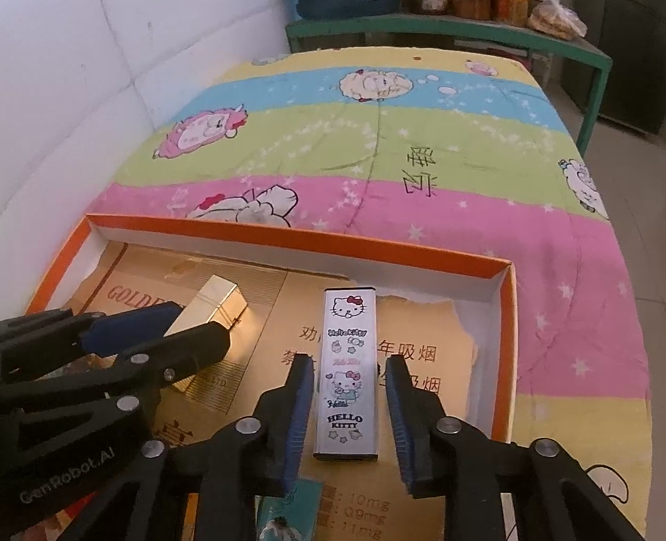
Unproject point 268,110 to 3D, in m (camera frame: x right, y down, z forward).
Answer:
(-0.073, -0.175, 0.320)

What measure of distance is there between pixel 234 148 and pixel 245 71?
285mm

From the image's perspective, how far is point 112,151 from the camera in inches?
12.43

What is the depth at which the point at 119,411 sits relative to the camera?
0.216 feet

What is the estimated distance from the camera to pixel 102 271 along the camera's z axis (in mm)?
209

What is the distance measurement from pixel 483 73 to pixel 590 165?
42.46 inches

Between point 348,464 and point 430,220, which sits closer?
point 348,464

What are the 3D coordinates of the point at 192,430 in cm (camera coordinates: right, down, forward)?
(-6.7, 7.3, 12.8)

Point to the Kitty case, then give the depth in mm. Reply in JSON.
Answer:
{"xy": [348, 372], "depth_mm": 126}

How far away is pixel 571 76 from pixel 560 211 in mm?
1994

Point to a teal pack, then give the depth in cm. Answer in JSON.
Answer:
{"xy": [283, 534], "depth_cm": 9.0}

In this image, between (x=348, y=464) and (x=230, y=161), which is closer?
(x=348, y=464)

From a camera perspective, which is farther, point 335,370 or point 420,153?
point 420,153

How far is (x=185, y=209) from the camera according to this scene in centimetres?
23.1

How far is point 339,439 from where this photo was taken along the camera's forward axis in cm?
11.0

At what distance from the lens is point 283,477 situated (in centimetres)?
6.4

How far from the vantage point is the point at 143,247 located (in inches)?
8.38

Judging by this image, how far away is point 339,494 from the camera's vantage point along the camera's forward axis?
105 millimetres

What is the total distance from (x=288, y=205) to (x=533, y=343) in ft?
0.555
